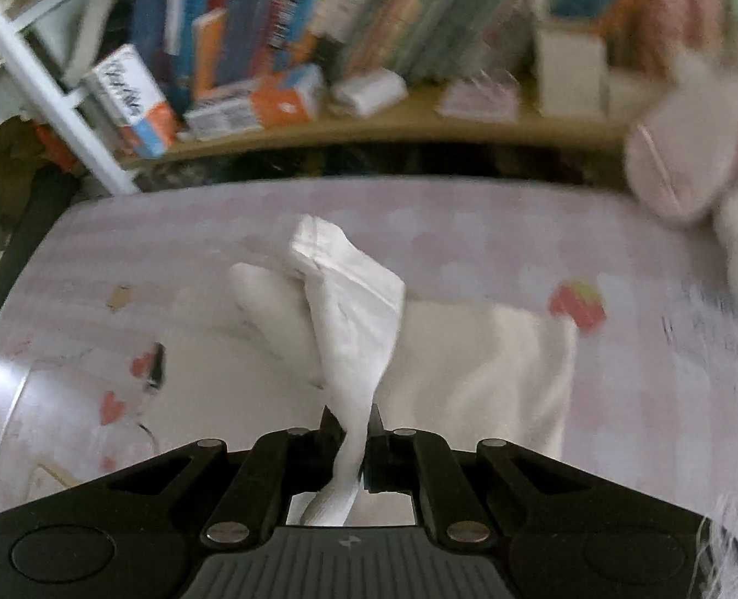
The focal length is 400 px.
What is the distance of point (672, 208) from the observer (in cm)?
22.8

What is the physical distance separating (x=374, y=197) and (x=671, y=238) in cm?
24.2

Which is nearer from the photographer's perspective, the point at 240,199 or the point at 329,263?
the point at 329,263

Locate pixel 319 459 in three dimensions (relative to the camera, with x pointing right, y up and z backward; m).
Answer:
(-0.011, -0.037, -0.089)

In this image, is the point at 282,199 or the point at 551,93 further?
the point at 282,199

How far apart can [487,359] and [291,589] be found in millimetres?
197

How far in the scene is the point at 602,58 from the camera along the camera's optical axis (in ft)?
0.73

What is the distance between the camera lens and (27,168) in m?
0.47

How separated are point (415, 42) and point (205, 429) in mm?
351

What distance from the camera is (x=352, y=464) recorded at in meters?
0.09

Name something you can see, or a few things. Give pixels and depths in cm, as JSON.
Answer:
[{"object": "white slanted rail", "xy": [33, 78], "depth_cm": 31.2}, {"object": "T-shirt", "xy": [356, 308], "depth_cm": 15.3}, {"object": "wooden shelf", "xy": [361, 127], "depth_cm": 33.3}, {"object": "bed cover", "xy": [471, 226], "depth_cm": 29.1}]

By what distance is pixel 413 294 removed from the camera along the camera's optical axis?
26.7cm

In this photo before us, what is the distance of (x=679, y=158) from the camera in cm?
20.5

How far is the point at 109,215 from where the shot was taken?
17.52 inches

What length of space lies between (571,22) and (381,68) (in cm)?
17.8

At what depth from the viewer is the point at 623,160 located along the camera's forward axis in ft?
0.88

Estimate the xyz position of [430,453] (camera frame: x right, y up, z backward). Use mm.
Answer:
(13, -33, -83)

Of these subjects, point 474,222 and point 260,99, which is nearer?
point 474,222
